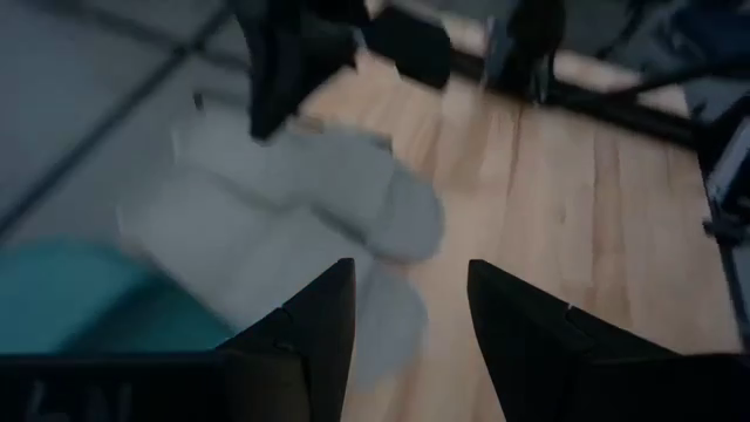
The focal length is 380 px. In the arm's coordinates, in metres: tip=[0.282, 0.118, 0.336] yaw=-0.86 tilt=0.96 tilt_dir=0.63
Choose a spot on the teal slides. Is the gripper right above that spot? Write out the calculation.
Teal slides: pixel (70, 292)
Spot straight below the gripper: (363, 392)
Gap right in the picture ≈ -0.189 m
Gap up in the picture ≈ 0.048 m
Picture right, in the arm's axes = (cos(yaw), sin(yaw)) = (cos(-0.86), sin(-0.86)) = (0.652, -0.758)
Picture up, in the arm's axes = (-sin(yaw), cos(yaw)) = (0.758, 0.652)
Move = gap right × picture right + gap up × picture up = -0.189 × (0.652, -0.758) + 0.048 × (0.758, 0.652) = (-0.087, 0.175) m
Goal = tip + move = (0.282, 0.118) + (-0.087, 0.175) = (0.195, 0.293) m
Distance to move = √((-0.087)² + 0.175²) = 0.195 m
Lined up (within 0.02 m)? 0.195 ≥ 0.02, so no
